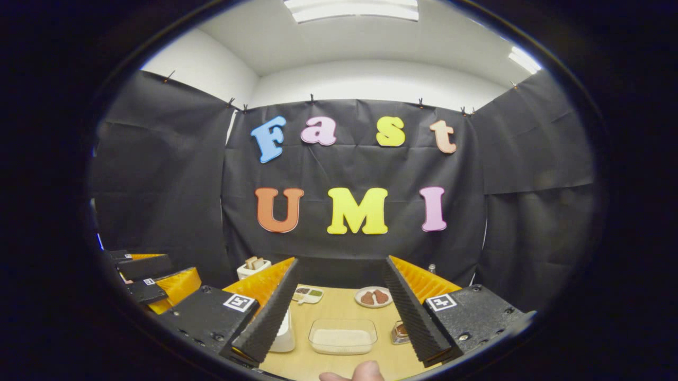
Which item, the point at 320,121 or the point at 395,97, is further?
the point at 395,97

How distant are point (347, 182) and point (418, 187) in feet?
1.491

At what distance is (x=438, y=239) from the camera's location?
90.5 centimetres

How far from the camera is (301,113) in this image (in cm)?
109.5

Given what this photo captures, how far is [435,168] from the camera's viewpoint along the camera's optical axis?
1002mm

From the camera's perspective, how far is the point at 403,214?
966 millimetres

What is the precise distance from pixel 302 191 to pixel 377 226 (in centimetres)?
50.8

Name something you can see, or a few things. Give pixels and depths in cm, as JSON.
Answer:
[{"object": "plate", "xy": [373, 297], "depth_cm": 70.9}]

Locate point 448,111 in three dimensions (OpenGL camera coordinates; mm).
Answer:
(936, 799, -1081)

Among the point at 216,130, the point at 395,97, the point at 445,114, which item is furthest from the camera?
the point at 395,97

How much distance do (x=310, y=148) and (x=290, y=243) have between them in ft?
2.266

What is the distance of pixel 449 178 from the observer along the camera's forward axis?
968 millimetres

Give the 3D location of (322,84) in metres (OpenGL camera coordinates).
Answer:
(-0.175, 1.297, -1.444)

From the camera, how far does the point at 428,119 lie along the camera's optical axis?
1.082m

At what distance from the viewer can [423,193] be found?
97.0 cm

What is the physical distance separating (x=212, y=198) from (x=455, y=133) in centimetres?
184.5

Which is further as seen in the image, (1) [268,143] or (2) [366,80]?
(2) [366,80]

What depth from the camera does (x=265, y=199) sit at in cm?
100.4
